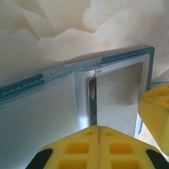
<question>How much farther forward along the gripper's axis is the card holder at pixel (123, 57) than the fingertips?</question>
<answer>Approximately 4.2 centimeters.</answer>
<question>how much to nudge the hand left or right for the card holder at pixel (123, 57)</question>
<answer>1.9 centimeters right to line up with the card holder at pixel (123, 57).</answer>
